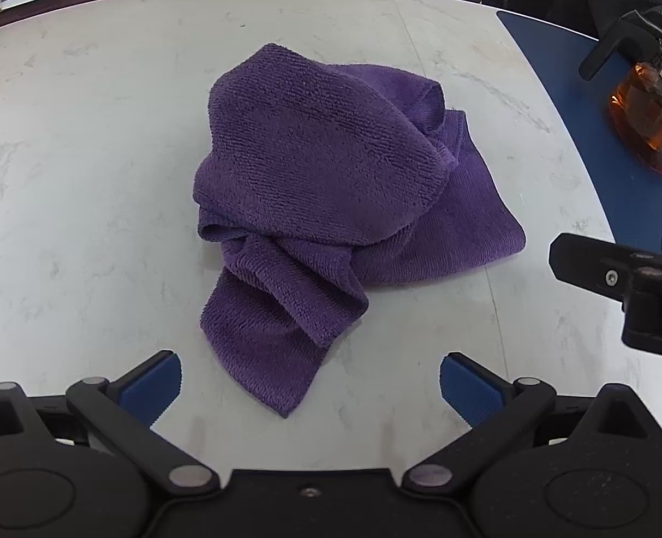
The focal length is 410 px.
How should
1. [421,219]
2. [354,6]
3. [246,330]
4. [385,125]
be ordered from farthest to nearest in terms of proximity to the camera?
[354,6] > [421,219] > [246,330] > [385,125]

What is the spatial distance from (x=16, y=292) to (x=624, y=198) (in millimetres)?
532

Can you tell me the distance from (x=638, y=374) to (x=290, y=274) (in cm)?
28.5

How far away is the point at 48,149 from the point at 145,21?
0.636 feet

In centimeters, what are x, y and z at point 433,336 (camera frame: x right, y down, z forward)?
(6.4, 4.3, 24.8)

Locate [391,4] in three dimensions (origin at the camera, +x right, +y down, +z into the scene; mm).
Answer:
(75, -312, 407)

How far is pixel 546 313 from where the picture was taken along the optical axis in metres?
0.265

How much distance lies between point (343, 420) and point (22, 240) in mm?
260

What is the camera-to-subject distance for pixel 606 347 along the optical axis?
259 mm

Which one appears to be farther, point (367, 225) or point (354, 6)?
point (354, 6)

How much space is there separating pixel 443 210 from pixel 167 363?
21.4 centimetres

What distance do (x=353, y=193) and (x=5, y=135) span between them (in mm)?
332

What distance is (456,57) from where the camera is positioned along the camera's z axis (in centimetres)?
37.5

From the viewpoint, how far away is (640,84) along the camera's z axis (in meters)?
0.312

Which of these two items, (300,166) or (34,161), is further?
(34,161)

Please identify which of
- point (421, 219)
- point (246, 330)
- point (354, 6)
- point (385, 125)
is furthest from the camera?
point (354, 6)

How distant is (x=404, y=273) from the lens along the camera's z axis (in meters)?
0.250

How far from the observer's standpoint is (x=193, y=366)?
22.3 centimetres

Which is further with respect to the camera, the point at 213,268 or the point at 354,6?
the point at 354,6

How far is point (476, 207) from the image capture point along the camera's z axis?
0.941 ft

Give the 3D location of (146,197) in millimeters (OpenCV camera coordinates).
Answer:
(-130, -51, 265)

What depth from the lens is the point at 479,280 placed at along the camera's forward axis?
269mm

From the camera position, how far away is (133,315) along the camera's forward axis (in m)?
0.231
